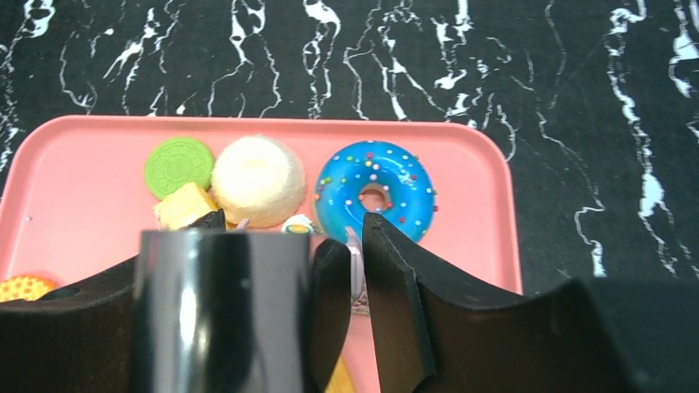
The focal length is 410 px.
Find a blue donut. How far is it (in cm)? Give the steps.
Location: (373, 163)
Endpoints: (315, 191), (433, 190)
Size in pixels = sqrt((433 - 315)**2 + (191 - 190)**2) = 118 px
Real size ~ 6.4 cm
Depth = focal length * real size / size in pixels = 410 * 6.4 / 118 = 22.2 cm
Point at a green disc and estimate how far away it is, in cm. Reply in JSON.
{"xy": [178, 164], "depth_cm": 25.1}
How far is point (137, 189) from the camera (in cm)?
25.4
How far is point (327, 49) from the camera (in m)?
0.283
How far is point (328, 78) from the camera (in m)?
0.276
